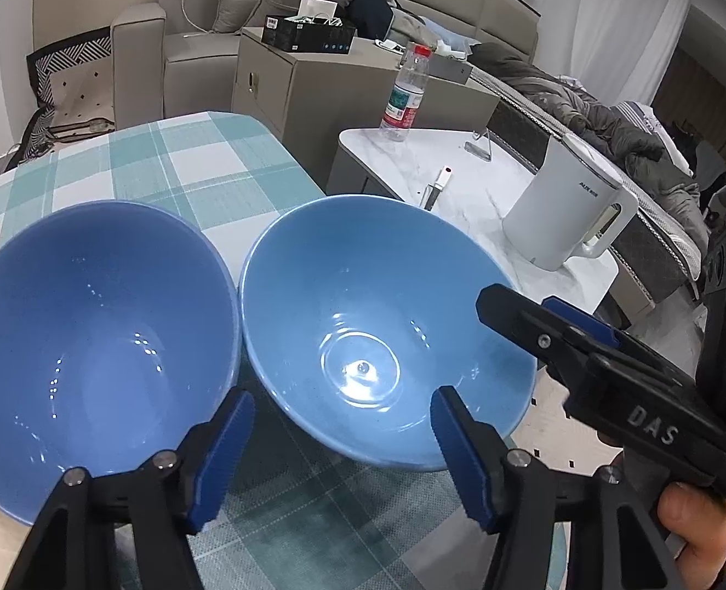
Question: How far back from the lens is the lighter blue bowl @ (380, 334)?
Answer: Maybe 9.2 inches.

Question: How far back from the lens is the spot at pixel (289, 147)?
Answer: Maybe 27.8 inches.

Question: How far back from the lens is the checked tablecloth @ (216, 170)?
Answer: Maybe 12.8 inches.

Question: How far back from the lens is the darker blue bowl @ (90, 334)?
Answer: Maybe 6.3 inches.

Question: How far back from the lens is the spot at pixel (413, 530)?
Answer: Maybe 6.9 inches.

